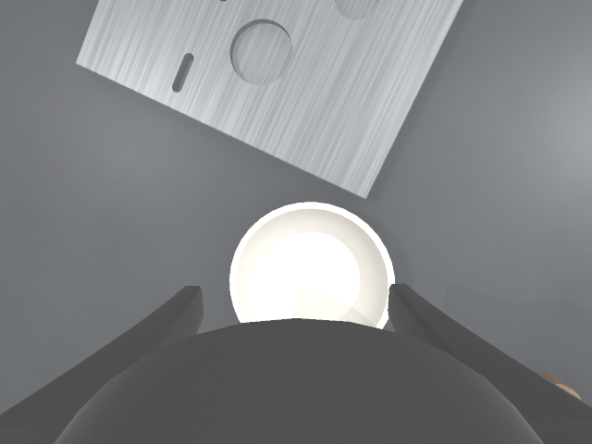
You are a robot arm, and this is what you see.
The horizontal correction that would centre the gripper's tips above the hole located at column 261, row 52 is 4.3 inches.
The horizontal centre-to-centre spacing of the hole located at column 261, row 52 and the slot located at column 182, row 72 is 1.6 inches.
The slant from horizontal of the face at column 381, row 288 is 54 deg.
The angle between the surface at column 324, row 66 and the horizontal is 0 deg.
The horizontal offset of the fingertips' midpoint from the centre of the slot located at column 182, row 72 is 4.5 inches.
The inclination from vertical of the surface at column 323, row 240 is 90 deg.
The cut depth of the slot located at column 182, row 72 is 0.3 inches.
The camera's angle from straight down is 8 deg.
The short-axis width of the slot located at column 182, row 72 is 0.2 inches.
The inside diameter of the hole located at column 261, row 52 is 1.2 inches.
